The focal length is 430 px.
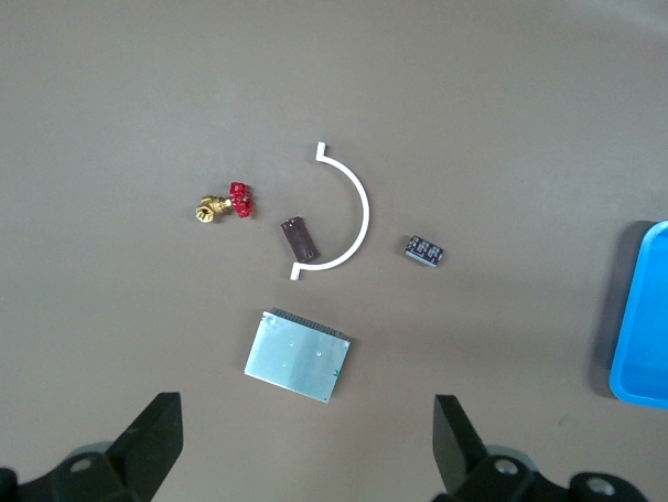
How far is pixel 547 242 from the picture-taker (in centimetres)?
61.5

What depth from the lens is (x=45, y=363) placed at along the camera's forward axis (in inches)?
26.30

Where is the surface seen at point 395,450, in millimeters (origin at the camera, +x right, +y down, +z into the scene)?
(95, 309, 656)

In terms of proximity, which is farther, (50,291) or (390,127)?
(50,291)

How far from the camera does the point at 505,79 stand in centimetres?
59.5

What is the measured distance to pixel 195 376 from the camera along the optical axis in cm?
65.9

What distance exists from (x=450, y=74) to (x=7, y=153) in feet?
2.175

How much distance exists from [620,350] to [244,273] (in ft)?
1.802

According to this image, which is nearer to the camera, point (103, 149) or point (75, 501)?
point (75, 501)

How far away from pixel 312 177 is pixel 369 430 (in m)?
0.395

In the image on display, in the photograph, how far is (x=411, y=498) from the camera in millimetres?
662

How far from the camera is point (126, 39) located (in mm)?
614

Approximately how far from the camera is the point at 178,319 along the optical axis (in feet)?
2.139

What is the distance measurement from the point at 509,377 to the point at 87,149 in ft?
2.354

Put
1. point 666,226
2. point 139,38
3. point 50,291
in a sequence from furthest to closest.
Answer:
1. point 50,291
2. point 139,38
3. point 666,226

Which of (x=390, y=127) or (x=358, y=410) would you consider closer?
(x=390, y=127)

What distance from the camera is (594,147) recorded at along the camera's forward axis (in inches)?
23.58

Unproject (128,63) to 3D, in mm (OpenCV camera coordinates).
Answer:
(-298, -272, 617)

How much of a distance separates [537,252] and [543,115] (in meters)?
0.193

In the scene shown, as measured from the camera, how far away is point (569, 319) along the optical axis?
0.625m

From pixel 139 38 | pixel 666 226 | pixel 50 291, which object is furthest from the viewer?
pixel 50 291

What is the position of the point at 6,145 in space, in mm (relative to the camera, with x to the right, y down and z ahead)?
(-492, -159, 637)

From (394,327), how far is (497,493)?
0.549 meters
